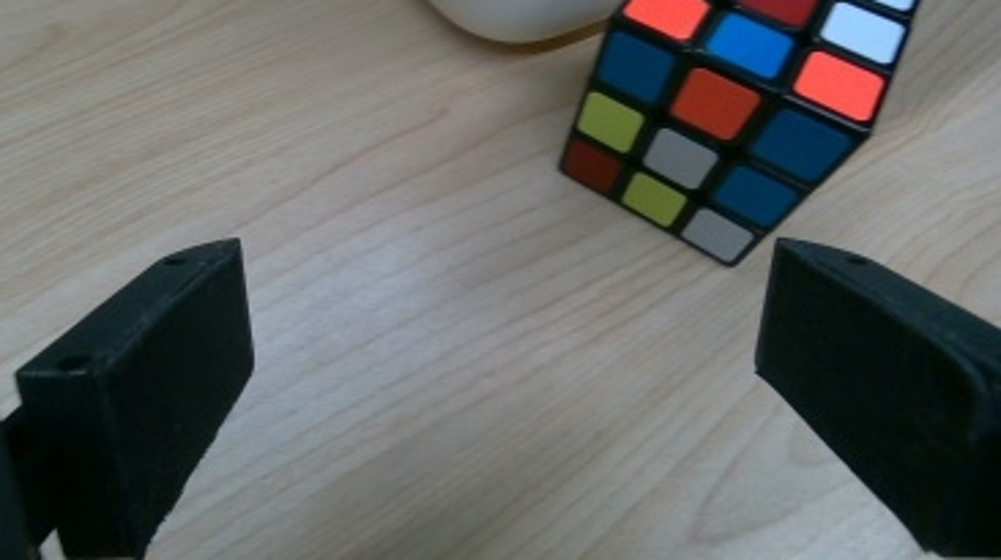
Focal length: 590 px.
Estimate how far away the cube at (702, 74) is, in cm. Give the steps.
Real size ≈ 5.4 cm
Opposite edges: (606, 39), (867, 135)
Apparent size = √((867 - 606)² + (135 - 39)²) = 278 px
Depth = focal length · real size / apparent size = 590 · 5.4 / 278 = 11.5 cm
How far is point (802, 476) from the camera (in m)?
0.132
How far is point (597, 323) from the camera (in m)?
0.149
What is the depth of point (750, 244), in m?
0.149
